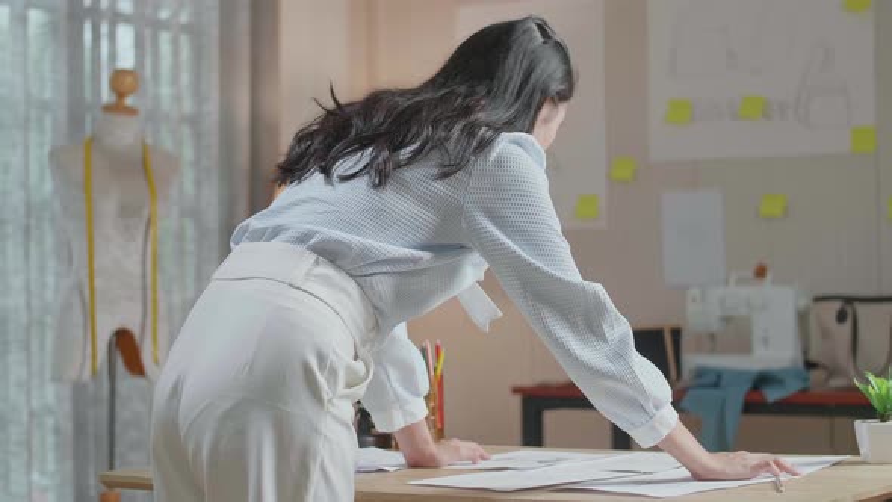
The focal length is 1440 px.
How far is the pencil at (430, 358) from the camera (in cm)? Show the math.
Opposite edges: (426, 339), (433, 376)
True span parallel to the image plane ≈ 6.8 cm
Span in pixels = √((433 - 426)² + (376 - 339)²) = 38 px
Depth = focal length × true span / span in pixels = 1440 × 6.8 / 38 = 257.7 cm
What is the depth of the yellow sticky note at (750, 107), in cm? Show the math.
Opposite edges: (738, 107), (765, 107)
True span parallel to the image plane ≈ 9.2 cm
Span in pixels = 765 - 738 = 27 px
Depth = focal length × true span / span in pixels = 1440 × 9.2 / 27 = 490.7 cm
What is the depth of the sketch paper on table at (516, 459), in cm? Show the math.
Opposite edges: (449, 466), (602, 455)
True span parallel to the image plane ≈ 24.2 cm
Span in pixels = √((602 - 449)² + (466 - 455)²) = 153 px
Depth = focal length × true span / span in pixels = 1440 × 24.2 / 153 = 227.8 cm
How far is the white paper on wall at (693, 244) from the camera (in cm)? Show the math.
Opposite edges: (690, 189), (694, 286)
True span parallel to the image plane ≈ 34.5 cm
Span in pixels = √((694 - 690)² + (286 - 189)²) = 97 px
Depth = focal length × true span / span in pixels = 1440 × 34.5 / 97 = 512.2 cm
